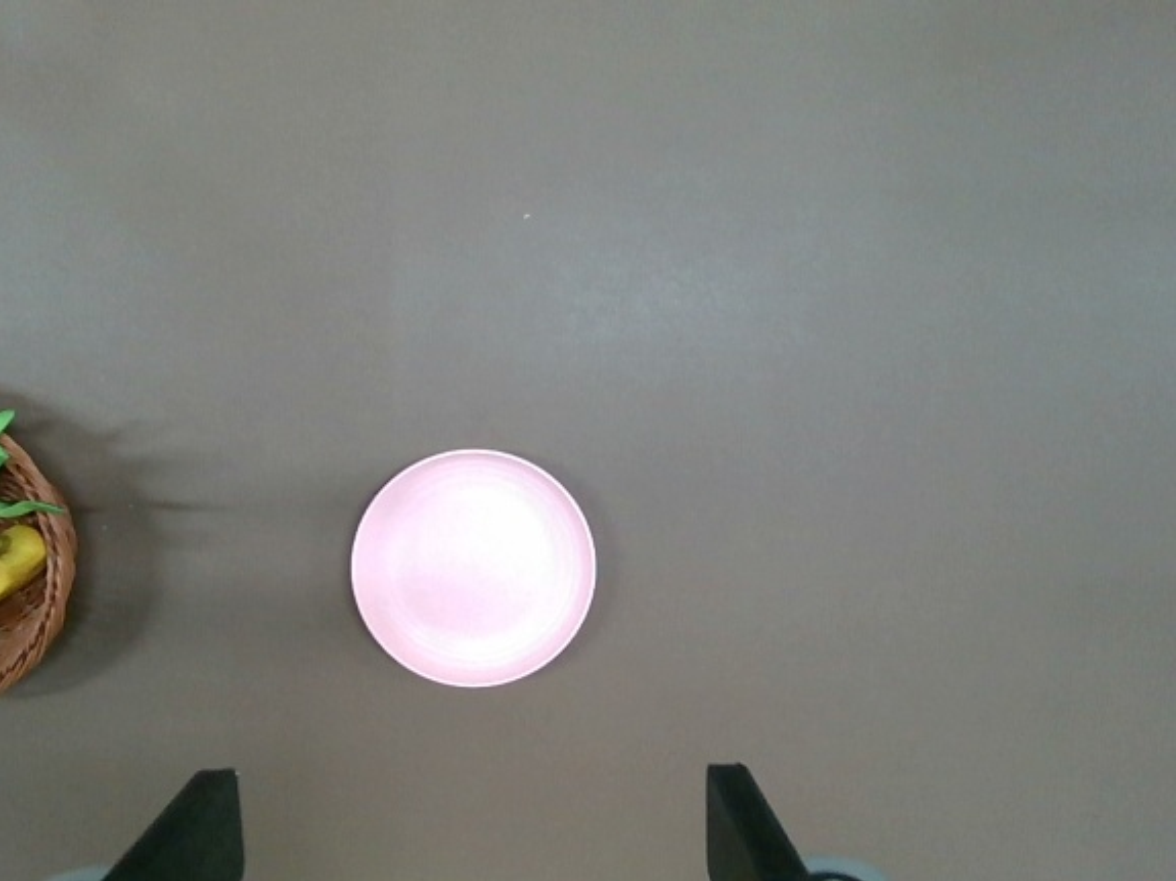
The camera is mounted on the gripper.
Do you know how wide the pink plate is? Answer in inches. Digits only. 7.7
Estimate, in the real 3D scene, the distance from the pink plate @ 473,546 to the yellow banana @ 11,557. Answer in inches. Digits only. 13.4
